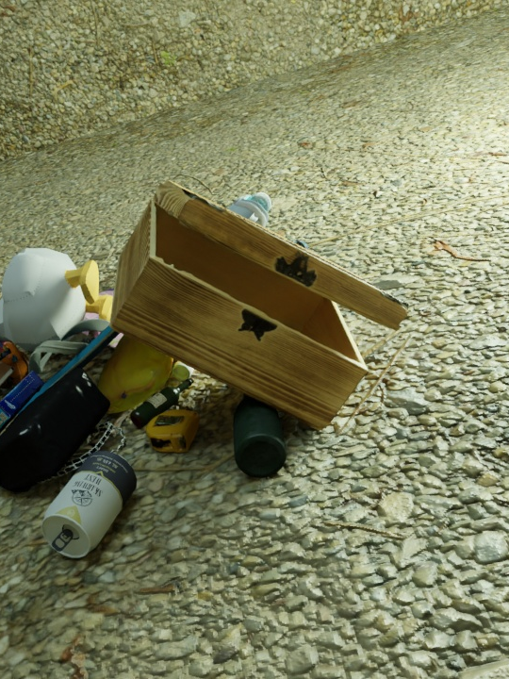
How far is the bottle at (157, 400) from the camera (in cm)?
112.3
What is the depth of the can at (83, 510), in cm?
92.3
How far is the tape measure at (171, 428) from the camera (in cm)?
104.9
